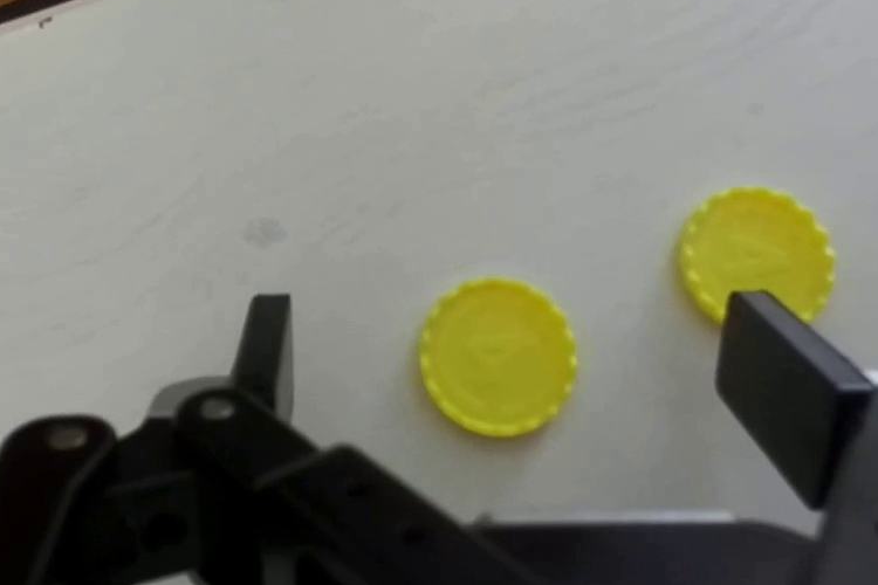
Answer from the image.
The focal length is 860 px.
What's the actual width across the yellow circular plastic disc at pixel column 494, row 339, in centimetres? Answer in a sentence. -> The yellow circular plastic disc at pixel column 494, row 339 is roughly 3.2 cm across.
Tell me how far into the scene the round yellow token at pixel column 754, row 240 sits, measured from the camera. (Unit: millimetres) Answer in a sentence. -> The camera sees the round yellow token at pixel column 754, row 240 at a depth of 185 mm.
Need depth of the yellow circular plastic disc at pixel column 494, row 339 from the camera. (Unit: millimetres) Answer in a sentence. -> The yellow circular plastic disc at pixel column 494, row 339 lies at roughly 179 mm from the camera.
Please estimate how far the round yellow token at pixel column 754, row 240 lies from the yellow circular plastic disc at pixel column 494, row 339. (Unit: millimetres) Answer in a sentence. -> Measured in 3D, the distance from the round yellow token at pixel column 754, row 240 to the yellow circular plastic disc at pixel column 494, row 339 is 61 mm.
